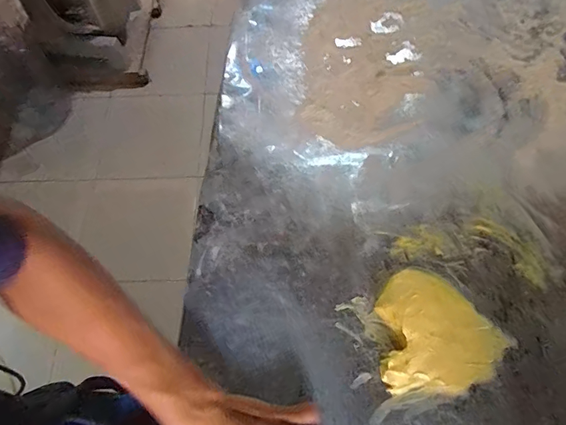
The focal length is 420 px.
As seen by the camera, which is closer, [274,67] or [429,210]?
[429,210]

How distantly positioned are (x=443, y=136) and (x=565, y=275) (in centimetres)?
20.7

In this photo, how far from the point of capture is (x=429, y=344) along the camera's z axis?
404 millimetres

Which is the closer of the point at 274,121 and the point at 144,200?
the point at 274,121

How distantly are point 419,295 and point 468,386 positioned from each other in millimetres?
94

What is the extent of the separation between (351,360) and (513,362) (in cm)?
15.6

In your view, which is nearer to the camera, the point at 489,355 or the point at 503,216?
the point at 489,355

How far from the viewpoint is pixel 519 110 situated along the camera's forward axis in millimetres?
543

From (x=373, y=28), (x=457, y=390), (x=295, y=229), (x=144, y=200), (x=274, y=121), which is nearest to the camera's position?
(x=457, y=390)

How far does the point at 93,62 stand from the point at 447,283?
5.741 ft

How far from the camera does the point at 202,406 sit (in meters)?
0.349

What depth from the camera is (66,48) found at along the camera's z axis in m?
1.656

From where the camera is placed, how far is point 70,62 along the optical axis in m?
1.689

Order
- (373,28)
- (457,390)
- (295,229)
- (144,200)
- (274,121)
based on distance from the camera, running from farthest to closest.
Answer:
(144,200), (373,28), (274,121), (295,229), (457,390)

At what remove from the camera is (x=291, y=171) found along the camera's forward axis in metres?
0.496

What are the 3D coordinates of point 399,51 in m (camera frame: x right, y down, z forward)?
(0.166, -0.229, 0.591)

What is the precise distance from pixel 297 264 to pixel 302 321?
0.197ft

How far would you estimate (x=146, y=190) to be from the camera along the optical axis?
5.508 ft

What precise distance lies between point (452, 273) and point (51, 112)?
1804 mm

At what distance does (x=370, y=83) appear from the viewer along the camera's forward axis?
1.848 ft

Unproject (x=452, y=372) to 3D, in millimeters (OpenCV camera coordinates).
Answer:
(162, 153, 398)

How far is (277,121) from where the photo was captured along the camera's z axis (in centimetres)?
54.0

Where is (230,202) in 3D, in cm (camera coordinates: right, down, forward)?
(-6.2, -1.2, 48.3)
